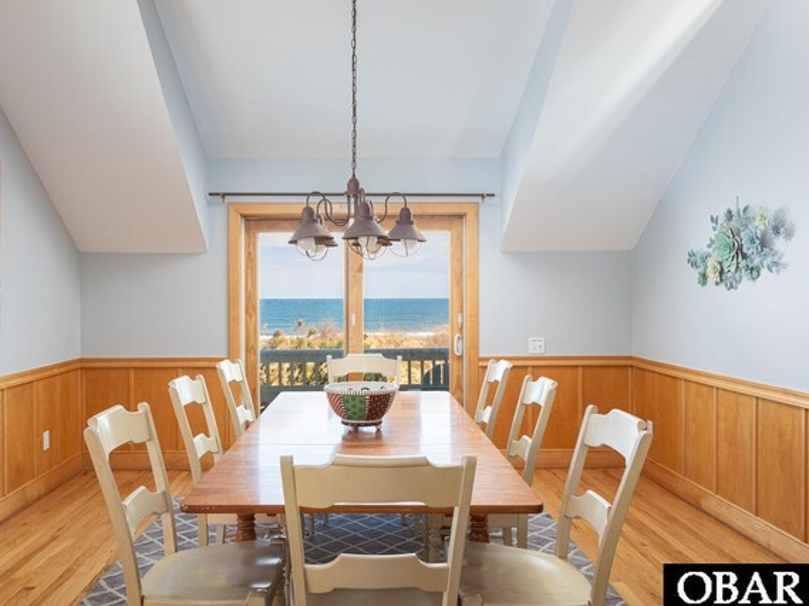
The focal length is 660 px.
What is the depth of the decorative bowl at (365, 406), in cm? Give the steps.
Endpoints: (324, 392), (398, 389)
Physical size ≈ 30.6 cm
Size in pixels = √((398 - 324)² + (392 - 389)²) = 74 px
Distance from the camera = focal length × physical size / size in pixels = 660 × 30.6 / 74 = 272.9 cm
